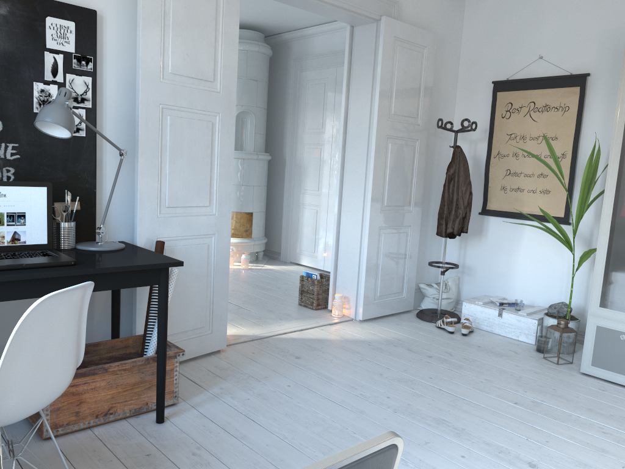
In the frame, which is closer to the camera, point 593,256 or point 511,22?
point 593,256

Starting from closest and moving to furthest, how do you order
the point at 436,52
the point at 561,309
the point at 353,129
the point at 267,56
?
1. the point at 561,309
2. the point at 353,129
3. the point at 436,52
4. the point at 267,56

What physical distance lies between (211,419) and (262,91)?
470 cm

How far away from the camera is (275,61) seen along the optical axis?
692cm

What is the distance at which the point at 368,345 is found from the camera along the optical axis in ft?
12.4

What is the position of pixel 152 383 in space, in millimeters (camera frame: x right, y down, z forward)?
(-762, 662, 2573)

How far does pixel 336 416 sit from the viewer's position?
2.66 meters

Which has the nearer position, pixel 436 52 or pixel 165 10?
pixel 165 10

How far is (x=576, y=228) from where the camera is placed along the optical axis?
149 inches

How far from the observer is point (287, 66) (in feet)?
22.2

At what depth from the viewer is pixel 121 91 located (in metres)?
2.87

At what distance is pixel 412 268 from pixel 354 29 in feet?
6.61

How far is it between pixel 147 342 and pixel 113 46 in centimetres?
154

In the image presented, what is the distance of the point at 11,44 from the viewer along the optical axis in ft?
8.07

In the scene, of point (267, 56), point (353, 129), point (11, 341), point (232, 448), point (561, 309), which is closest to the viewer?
point (11, 341)

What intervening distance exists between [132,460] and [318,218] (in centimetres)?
446

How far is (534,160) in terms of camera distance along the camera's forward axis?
4.35 meters

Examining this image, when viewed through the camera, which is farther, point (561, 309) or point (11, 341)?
point (561, 309)

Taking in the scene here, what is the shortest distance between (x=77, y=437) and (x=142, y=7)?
206cm

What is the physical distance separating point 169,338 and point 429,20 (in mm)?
3297

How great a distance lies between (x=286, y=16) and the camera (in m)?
5.88

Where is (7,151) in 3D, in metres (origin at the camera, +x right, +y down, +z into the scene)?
(-1.41, -0.43, 2.50)

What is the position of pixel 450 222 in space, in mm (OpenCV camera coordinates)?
(1116, -176, 4368)
